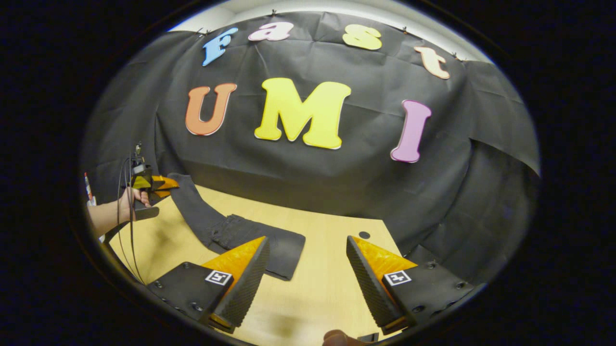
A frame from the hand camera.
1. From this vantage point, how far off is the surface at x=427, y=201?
60.7 cm
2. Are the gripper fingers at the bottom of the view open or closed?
They're open
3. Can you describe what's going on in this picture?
A fisheye view looks past two gripper fingers towards a table with a dark piece of fabric lying on it. Behind the table hangs a black cloth backdrop decorated with colourful letters. At the left, a person's hand is near another gripper-like device.
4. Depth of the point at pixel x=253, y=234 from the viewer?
46.7 cm
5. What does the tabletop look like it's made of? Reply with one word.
Wood
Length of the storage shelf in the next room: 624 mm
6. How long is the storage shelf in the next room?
624 mm
